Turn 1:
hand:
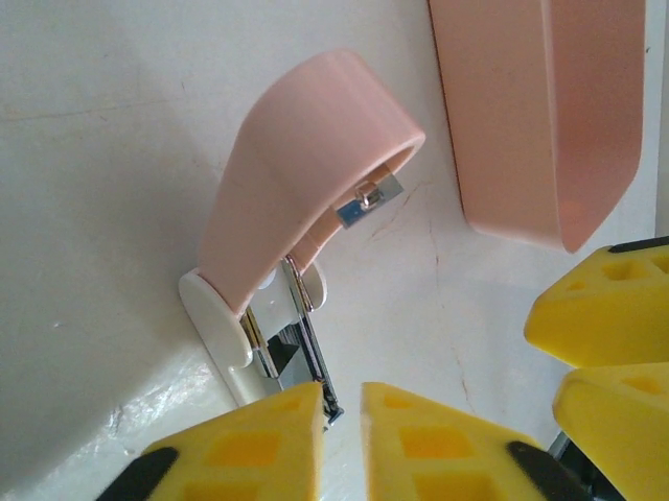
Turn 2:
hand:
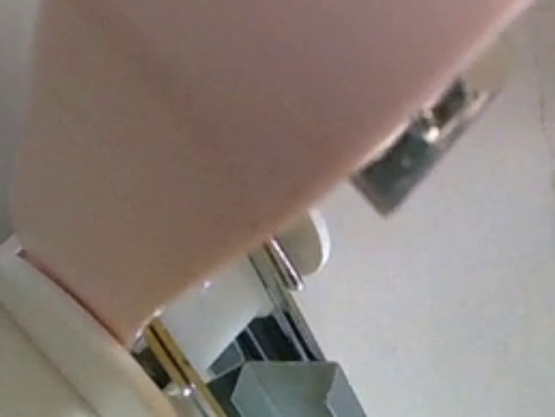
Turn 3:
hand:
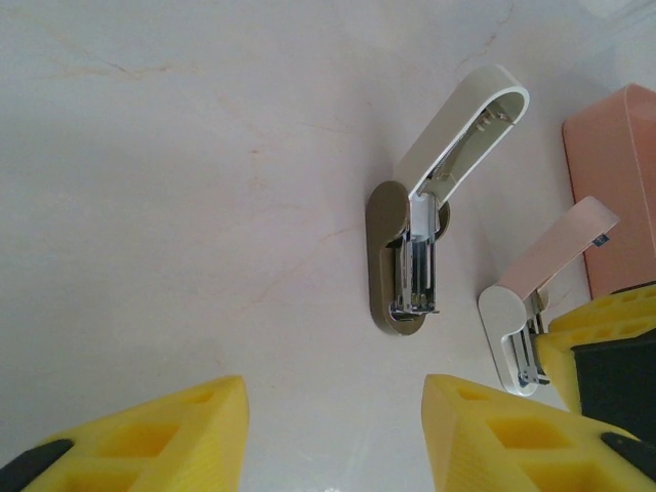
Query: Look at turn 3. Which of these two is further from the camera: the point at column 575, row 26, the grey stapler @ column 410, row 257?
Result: The point at column 575, row 26 sits farther back.
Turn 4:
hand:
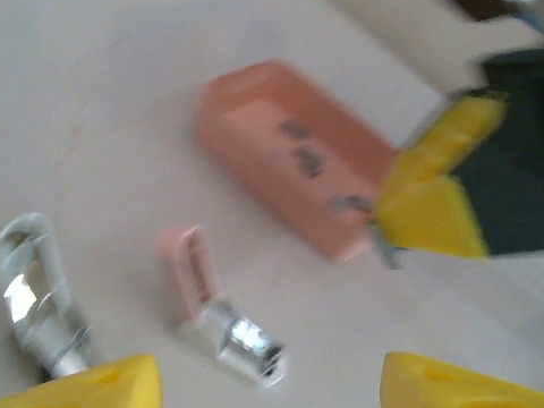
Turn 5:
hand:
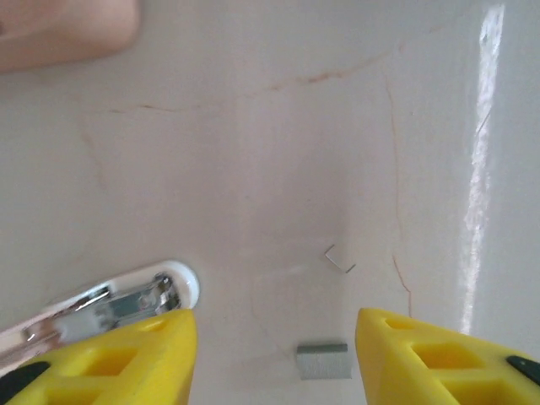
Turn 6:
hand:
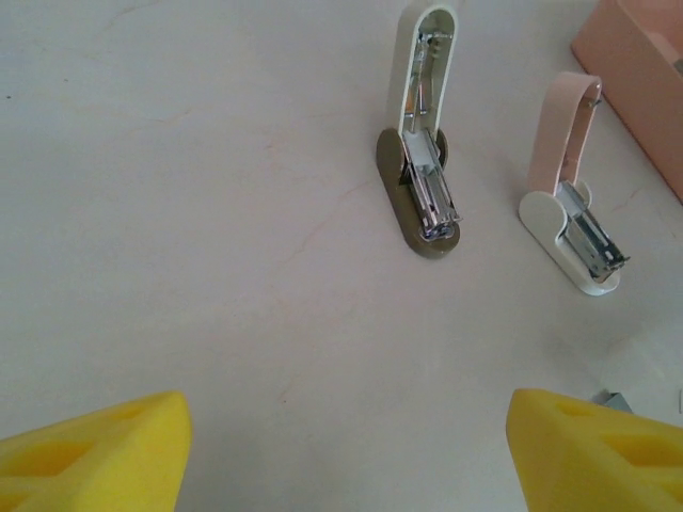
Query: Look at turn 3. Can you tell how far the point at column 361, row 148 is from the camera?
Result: 0.188 metres.
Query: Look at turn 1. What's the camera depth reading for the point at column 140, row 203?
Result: I'd say 0.095 metres.
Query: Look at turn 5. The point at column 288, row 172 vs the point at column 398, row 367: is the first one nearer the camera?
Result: No
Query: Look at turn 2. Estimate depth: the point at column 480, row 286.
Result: 0.155 metres, roughly.
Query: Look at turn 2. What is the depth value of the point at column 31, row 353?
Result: The point at column 31, row 353 sits about 0.098 metres away.
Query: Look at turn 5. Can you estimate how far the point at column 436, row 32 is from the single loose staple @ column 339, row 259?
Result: Close to 0.096 metres.
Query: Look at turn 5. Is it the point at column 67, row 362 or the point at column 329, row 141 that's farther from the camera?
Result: The point at column 329, row 141 is further away.
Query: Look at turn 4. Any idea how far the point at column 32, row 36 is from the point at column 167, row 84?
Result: Around 0.116 metres.
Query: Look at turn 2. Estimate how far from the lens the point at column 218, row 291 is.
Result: I'd say 0.089 metres.
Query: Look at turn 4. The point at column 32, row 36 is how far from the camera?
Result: The point at column 32, row 36 sits about 0.368 metres away.
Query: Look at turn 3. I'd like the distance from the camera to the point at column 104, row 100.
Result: That's 0.130 metres.
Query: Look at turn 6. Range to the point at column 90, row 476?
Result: It's about 0.060 metres away.
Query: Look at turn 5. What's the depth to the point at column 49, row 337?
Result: 0.137 metres.
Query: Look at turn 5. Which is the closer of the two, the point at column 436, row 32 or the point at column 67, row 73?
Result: Pretty sure it's the point at column 436, row 32.
